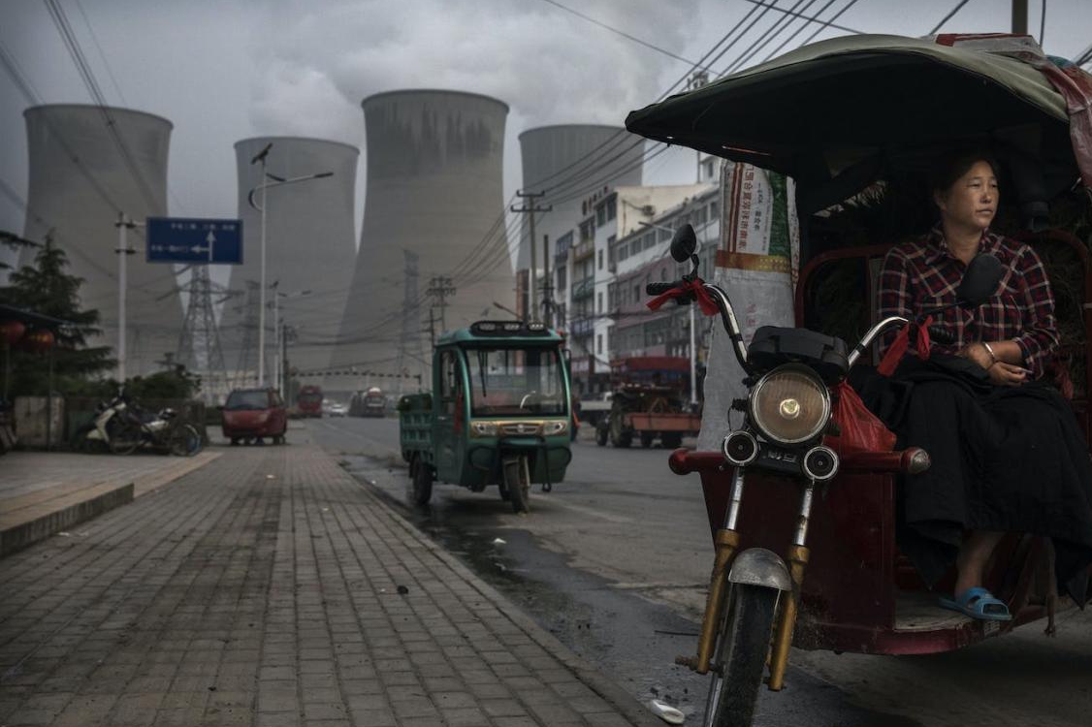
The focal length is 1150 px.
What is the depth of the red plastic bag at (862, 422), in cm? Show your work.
Opposite edges: (837, 386), (894, 449)
Physical span ~ 25.4 cm
Apparent span = sqrt((894 - 837)**2 + (449 - 386)**2) = 85 px
Distance = focal length * physical span / apparent span = 1150 * 25.4 / 85 = 343.6 cm
